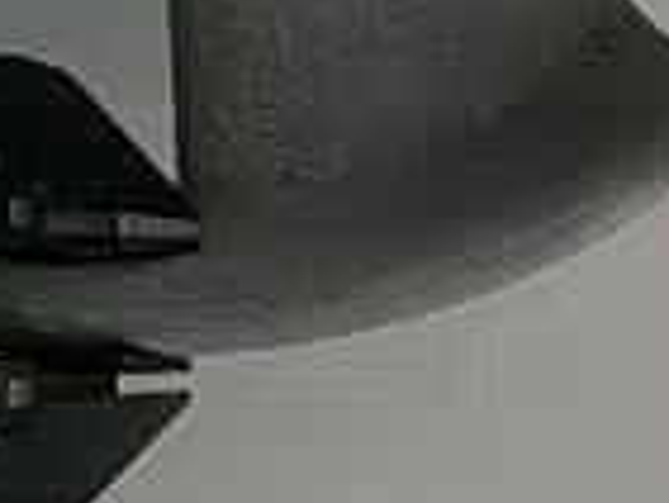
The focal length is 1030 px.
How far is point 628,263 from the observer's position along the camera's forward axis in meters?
0.27

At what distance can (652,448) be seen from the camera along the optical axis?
0.27 m

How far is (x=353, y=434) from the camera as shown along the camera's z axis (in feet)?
0.90

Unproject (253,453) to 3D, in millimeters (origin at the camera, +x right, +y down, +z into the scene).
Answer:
(-20, 53, 278)

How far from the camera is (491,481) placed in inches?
10.71

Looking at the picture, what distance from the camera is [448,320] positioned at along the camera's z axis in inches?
10.74

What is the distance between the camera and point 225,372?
278mm

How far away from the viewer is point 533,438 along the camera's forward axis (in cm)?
27.1

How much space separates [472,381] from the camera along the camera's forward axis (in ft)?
0.89

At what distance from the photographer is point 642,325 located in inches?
10.51
